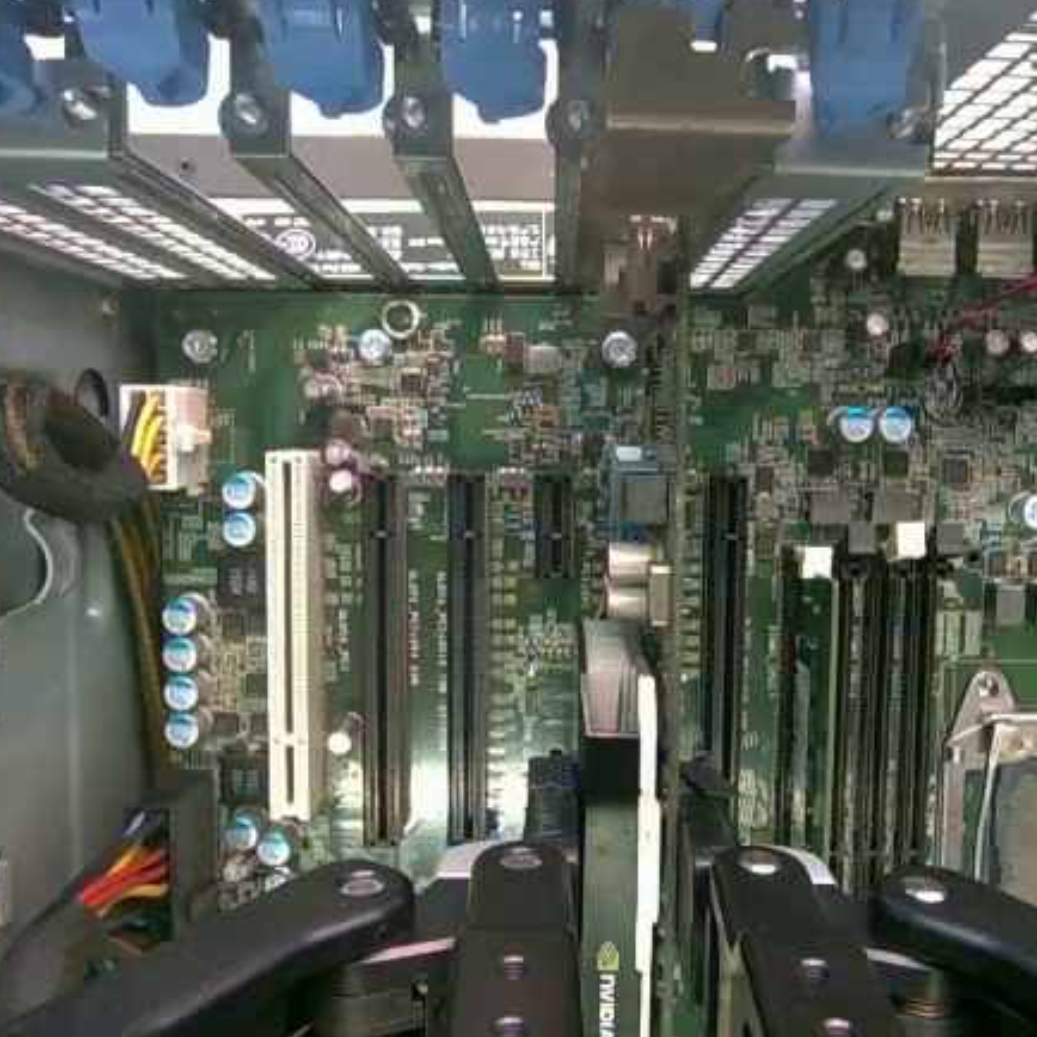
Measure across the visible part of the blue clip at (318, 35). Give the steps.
True span ≈ 1.2 cm
Edges: (265, 44), (376, 27)
Span in pixels = √((376 - 265)² + (44 - 27)²) = 112 px
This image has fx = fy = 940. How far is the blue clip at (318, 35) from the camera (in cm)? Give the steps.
Depth = focal length × true span / span in pixels = 940 × 1.2 / 112 = 10.1 cm
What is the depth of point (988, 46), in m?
0.126
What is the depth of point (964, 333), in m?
0.225
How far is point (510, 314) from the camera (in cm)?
22.6
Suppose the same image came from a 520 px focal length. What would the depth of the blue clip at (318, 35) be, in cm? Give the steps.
Depth = focal length × true span / span in pixels = 520 × 1.2 / 112 = 5.6 cm
